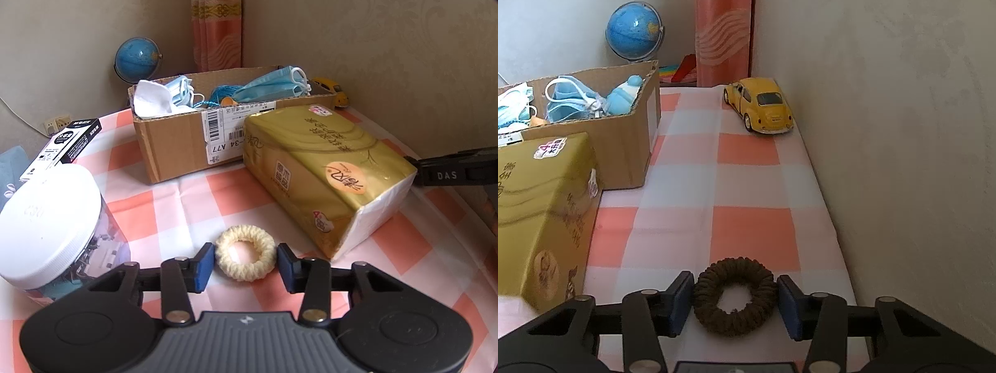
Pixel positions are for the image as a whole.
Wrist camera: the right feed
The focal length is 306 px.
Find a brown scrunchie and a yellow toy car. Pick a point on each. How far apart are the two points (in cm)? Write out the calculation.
Brown scrunchie: at (734, 296), depth ≈ 15.5 cm
Yellow toy car: at (761, 109), depth ≈ 29.0 cm
Gap across the image ≈ 14.6 cm
Depth gap = 29.0 − 15.5 = 13.5 cm
Straight-line distance = √(gap across the image² + depth gap²) = √(14.6² + 13.5²) = 19.9 cm
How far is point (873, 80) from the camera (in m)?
0.15
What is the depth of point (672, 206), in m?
0.22
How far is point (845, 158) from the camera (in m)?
0.20
